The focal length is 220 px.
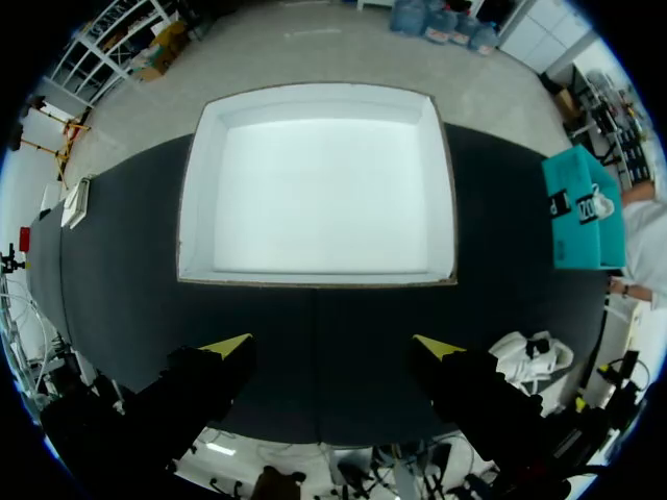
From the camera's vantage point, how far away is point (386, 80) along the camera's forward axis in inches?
18.83

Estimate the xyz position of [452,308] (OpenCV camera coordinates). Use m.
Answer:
(0.215, 0.097, 0.349)

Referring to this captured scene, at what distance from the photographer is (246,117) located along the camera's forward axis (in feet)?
1.080

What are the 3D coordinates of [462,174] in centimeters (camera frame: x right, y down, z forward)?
(24.6, -15.6, 35.1)

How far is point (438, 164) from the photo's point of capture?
281mm

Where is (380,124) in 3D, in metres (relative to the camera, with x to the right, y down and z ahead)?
(0.087, -0.245, 0.353)

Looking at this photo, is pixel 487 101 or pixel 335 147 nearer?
pixel 335 147

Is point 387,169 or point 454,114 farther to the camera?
point 454,114

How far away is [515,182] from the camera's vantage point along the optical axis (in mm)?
349

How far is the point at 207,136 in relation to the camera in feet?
0.957

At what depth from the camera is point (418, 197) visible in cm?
35.1

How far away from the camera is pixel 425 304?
35.0 cm

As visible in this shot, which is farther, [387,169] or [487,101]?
[487,101]

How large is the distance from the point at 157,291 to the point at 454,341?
0.610 meters

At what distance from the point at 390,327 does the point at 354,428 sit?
9.50 inches

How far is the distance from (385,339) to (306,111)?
0.423 metres

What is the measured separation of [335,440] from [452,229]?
46.7 cm

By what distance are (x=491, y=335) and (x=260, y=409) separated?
1.640 feet

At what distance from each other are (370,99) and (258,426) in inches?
26.34

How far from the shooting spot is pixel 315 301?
0.352 meters

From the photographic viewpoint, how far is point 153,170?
0.357m
